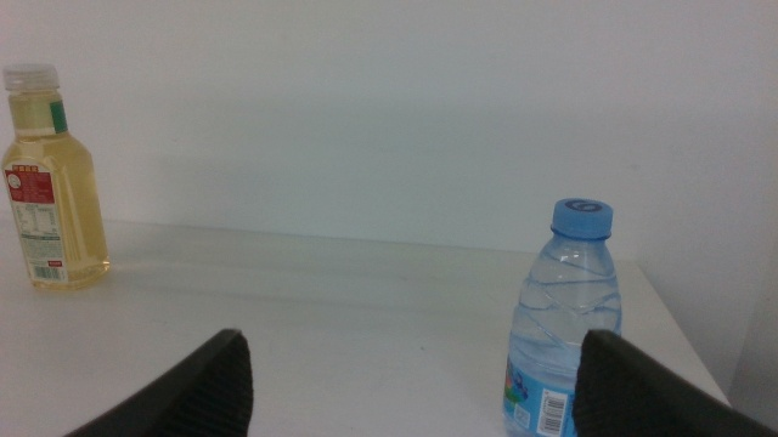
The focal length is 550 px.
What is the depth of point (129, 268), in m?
0.572
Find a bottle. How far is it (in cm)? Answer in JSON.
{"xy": [568, 305], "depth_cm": 31.3}
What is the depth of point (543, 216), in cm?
63.8
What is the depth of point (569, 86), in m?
0.581
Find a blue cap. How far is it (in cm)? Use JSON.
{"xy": [581, 222], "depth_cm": 30.3}
